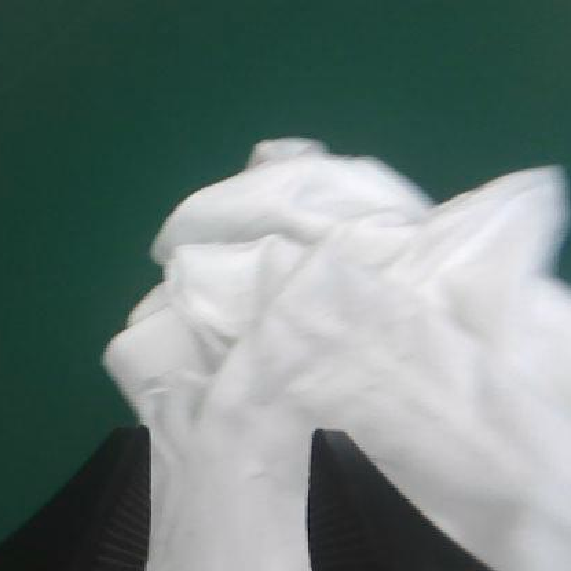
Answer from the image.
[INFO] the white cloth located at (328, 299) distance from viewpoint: 24.8 centimeters
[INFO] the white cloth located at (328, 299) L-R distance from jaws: right 3.7 centimeters
